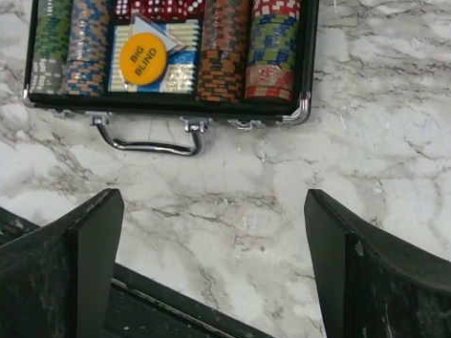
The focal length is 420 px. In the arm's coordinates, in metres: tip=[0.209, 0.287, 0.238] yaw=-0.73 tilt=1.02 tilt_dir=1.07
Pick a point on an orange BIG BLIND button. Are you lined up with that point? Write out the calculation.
Orange BIG BLIND button: at (144, 57)
Spot straight below the gripper: (317, 194)
Offset right in the picture ~ -0.144 m
Offset up in the picture ~ 0.125 m
Picture right, in the arm's axes = (cos(yaw), sin(yaw)) = (cos(-0.73), sin(-0.73)) = (0.745, -0.667)
Picture up, in the arm's axes = (-sin(yaw), cos(yaw)) = (0.667, 0.745)
Move = offset right * picture right + offset up * picture up = -0.144 * (0.745, -0.667) + 0.125 * (0.667, 0.745) = (-0.024, 0.189) m
Target = tip + move = (0.209, 0.287) + (-0.024, 0.189) = (0.185, 0.476) m
Distance to move = sqrt((-0.024)**2 + 0.189**2) = 0.191 m
Lined up (within 0.02 m)? 0.191 >= 0.02, so no
